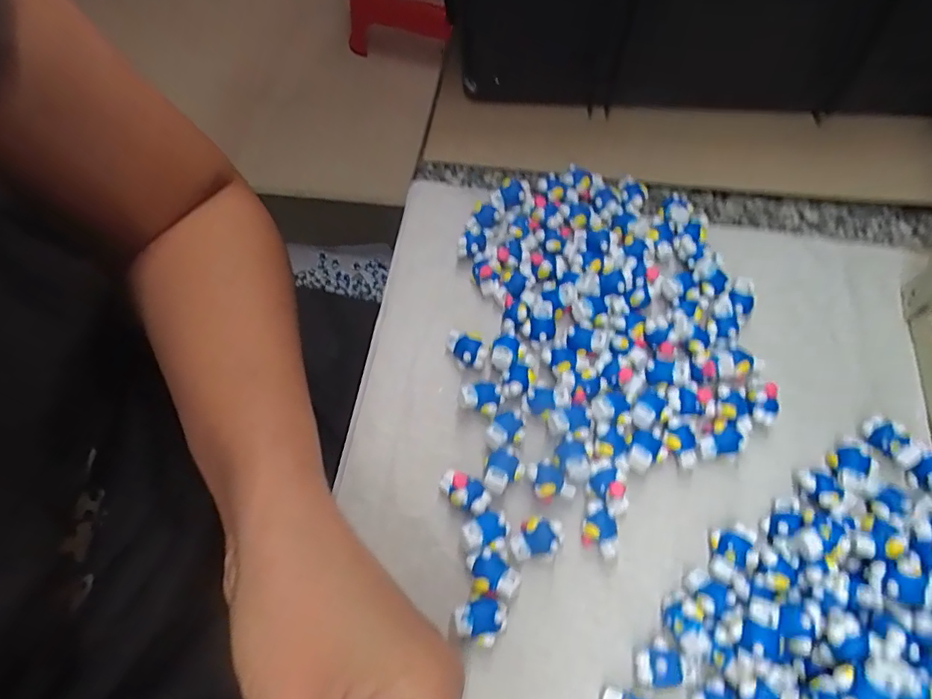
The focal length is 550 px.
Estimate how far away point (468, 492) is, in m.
0.223
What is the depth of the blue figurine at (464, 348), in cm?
26.0
